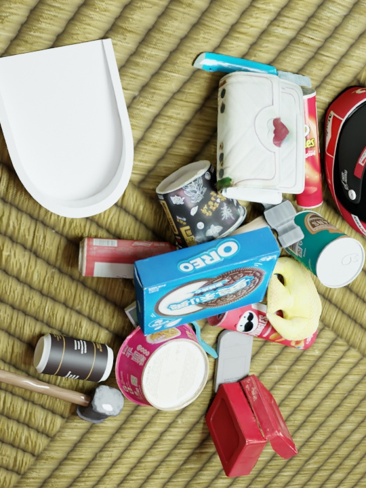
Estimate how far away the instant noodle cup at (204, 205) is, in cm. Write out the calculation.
Edges: (186, 164), (217, 239)
Real size ≈ 13.8 cm
Size in the image = √((217 − 186)² + (239 − 164)²) = 81 px
Focal length ≈ 620 px
Depth = focal length × real size / size in the image = 620 × 13.8 / 81 = 105.6 cm
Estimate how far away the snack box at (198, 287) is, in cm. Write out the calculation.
Edges: (135, 294), (279, 255)
Real size ≈ 25.7 cm
Size in the image = √((279 − 135)² + (294 − 255)²) = 149 px
Depth = focal length × real size / size in the image = 620 × 25.7 / 149 = 106.9 cm
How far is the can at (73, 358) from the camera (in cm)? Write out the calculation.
Edges: (34, 351), (112, 364)
Real size ≈ 14.4 cm
Size in the image = √((112 − 34)² + (364 − 351)²) = 79 px
Depth = focal length × real size / size in the image = 620 × 14.4 / 79 = 113.0 cm
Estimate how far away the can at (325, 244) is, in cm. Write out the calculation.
Edges: (294, 219), (363, 266)
Real size ≈ 15.9 cm
Size in the image = √((363 − 294)² + (266 − 219)²) = 83 px
Depth = focal length × real size / size in the image = 620 × 15.9 / 83 = 118.8 cm
